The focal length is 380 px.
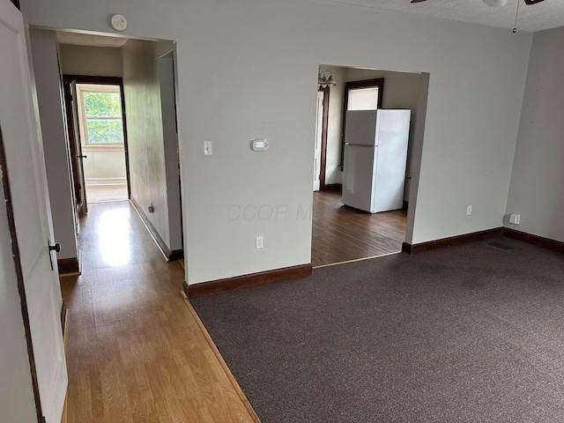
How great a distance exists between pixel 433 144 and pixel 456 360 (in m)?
2.46

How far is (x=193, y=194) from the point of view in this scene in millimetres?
3078

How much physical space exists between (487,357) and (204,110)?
105 inches

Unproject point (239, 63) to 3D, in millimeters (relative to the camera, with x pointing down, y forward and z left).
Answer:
(-1177, 3025, 339)

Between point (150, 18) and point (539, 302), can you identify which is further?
point (539, 302)

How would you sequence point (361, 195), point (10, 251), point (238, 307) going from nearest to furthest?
1. point (10, 251)
2. point (238, 307)
3. point (361, 195)

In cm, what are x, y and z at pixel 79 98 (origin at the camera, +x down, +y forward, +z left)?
(-245, 826, 437)

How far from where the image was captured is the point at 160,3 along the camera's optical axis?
8.84 ft

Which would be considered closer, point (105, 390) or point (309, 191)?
point (105, 390)

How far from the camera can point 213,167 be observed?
3.11 metres

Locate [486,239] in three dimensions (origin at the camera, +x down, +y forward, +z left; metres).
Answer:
(0.36, 4.94, -2.64)

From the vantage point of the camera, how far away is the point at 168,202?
13.0ft

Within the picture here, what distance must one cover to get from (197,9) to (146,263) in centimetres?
251

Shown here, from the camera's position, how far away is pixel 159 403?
2.07 m

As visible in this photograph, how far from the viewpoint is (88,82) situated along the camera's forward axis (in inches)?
245

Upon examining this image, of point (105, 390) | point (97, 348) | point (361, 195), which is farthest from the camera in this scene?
point (361, 195)

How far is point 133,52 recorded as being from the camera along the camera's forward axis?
5.06 metres

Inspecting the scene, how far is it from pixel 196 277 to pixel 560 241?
4.18 metres

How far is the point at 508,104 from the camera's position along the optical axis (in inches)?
180

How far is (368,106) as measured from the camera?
7.20m

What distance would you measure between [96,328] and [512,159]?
16.3 ft

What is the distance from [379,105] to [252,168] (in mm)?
4310

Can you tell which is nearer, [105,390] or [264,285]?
[105,390]
